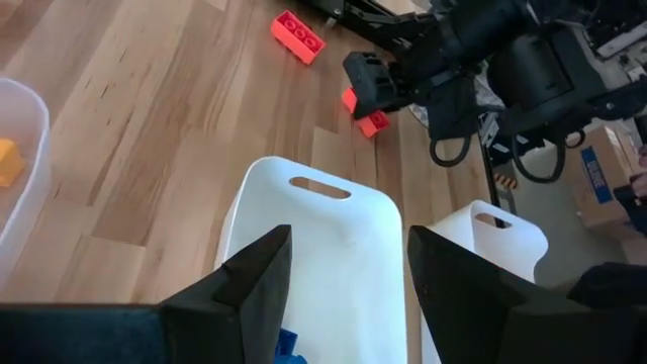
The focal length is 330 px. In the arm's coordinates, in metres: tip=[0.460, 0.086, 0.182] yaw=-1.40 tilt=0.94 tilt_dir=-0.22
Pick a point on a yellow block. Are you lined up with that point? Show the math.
Yellow block: pixel (16, 166)
Where the gripper would land if it went straight down: (225, 311)
Error right in the image ≈ -0.158 m
Error up in the image ≈ 0.081 m
Image right, in the arm's axes = (cos(yaw), sin(yaw)) = (cos(-1.40), sin(-1.40)) = (0.170, -0.985)
Image up, in the arm's axes = (-sin(yaw), cos(yaw)) = (0.985, 0.170)
Move = error right × image right + error up × image up = -0.158 × (0.170, -0.985) + 0.081 × (0.985, 0.170) = (0.053, 0.169) m
Target = tip + move = (0.460, 0.086) + (0.053, 0.169) = (0.513, 0.255) m
Length of the move = √(0.053² + 0.169²) = 0.177 m
Lined up (within 0.02 m)? 0.177 ≥ 0.02, so no
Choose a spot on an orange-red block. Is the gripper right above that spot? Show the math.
Orange-red block: pixel (288, 29)
Where the gripper would land if it went straight down: (225, 311)
Error right in the image ≈ 0.022 m
Error up in the image ≈ 0.321 m
Image right, in the arm's axes = (cos(yaw), sin(yaw)) = (cos(-1.40), sin(-1.40)) = (0.170, -0.985)
Image up, in the arm's axes = (-sin(yaw), cos(yaw)) = (0.985, 0.170)
Move = error right × image right + error up × image up = 0.022 × (0.170, -0.985) + 0.321 × (0.985, 0.170) = (0.320, 0.033) m
Target = tip + move = (0.460, 0.086) + (0.320, 0.033) = (0.780, 0.119) m
Length of the move = √(0.320² + 0.033²) = 0.322 m
Lined up (within 0.02 m)? 0.322 ≥ 0.02, so no
